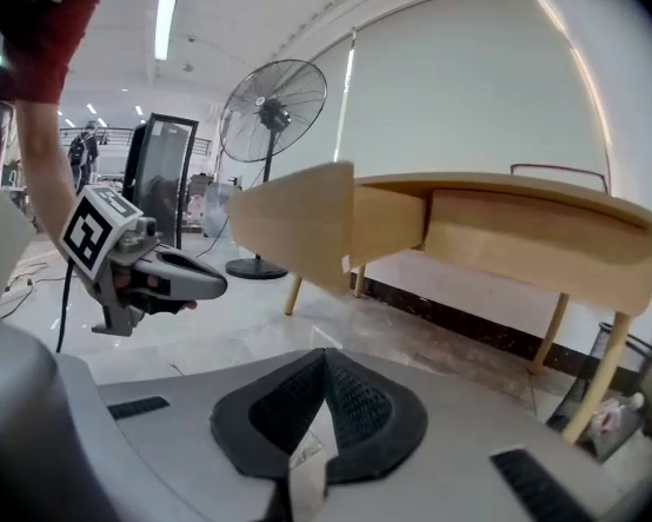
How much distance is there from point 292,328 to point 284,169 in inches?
76.67

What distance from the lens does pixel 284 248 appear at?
0.228m

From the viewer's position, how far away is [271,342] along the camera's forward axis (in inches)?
19.37

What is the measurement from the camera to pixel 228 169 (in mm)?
3403

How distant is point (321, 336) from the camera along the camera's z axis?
558mm

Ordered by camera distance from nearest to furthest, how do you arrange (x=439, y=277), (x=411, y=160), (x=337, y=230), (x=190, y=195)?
(x=337, y=230) → (x=439, y=277) → (x=411, y=160) → (x=190, y=195)

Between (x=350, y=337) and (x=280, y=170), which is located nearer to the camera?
(x=350, y=337)

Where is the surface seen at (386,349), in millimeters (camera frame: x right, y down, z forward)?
(191, 279, 517)

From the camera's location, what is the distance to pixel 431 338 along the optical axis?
0.586 meters

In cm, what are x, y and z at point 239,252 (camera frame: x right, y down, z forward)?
(-85.4, -8.1, 166.2)

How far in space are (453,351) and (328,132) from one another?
1787 millimetres

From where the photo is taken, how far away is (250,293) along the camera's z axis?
80.2cm

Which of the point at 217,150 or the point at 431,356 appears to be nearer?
the point at 431,356

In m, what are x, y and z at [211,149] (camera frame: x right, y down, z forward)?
(-5.053, -4.929, 6.300)

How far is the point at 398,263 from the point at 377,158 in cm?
75.7

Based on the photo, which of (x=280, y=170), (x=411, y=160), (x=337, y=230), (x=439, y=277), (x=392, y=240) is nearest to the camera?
(x=337, y=230)

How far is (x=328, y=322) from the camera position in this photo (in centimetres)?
65.4

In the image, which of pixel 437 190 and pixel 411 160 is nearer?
pixel 437 190

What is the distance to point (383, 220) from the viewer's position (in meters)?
0.203

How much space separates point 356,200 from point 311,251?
68 millimetres

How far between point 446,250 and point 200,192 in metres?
4.066

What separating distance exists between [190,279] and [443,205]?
14.55 inches

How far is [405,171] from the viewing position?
3.161 feet
